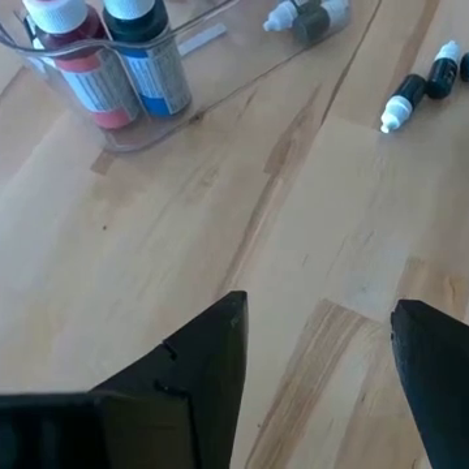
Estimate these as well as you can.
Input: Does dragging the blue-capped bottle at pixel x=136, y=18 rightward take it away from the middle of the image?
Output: no
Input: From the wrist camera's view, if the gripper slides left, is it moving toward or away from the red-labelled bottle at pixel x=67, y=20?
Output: toward
